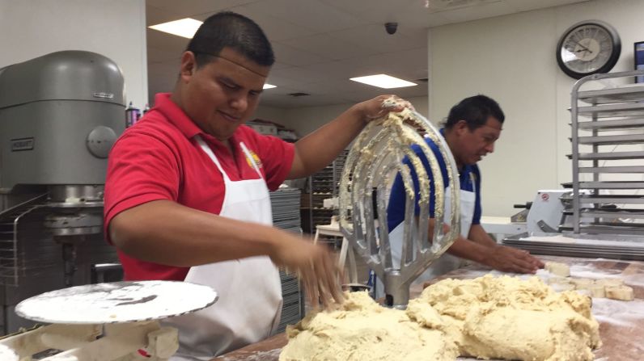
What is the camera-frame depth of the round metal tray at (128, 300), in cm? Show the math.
Edge pixels: (13, 309), (217, 295)
Real size across the view: about 28.5 cm
Size in pixels = sqrt((217 - 13)^2 + (309 - 295)^2) = 204 px
Focal length: about 500 px
Depth = focal length * real size / size in pixels = 500 * 28.5 / 204 = 69.9 cm
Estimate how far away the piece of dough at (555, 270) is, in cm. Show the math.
Edge pixels: (544, 267), (570, 270)
Real size across the view: about 10.4 cm
Size in pixels = sqrt((570 - 544)^2 + (270 - 267)^2) = 26 px
Depth = focal length * real size / size in pixels = 500 * 10.4 / 26 = 200.0 cm
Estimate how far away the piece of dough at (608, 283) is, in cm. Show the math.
Edge pixels: (596, 282), (623, 282)
Real size across the view: about 9.4 cm
Size in pixels = 623 - 596 = 27 px
Depth = focal length * real size / size in pixels = 500 * 9.4 / 27 = 174.1 cm
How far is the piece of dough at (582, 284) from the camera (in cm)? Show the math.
Edge pixels: (572, 283), (594, 282)
Real size across the view: about 7.8 cm
Size in pixels = sqrt((594 - 572)^2 + (283 - 282)^2) = 22 px
Depth = focal length * real size / size in pixels = 500 * 7.8 / 22 = 177.3 cm
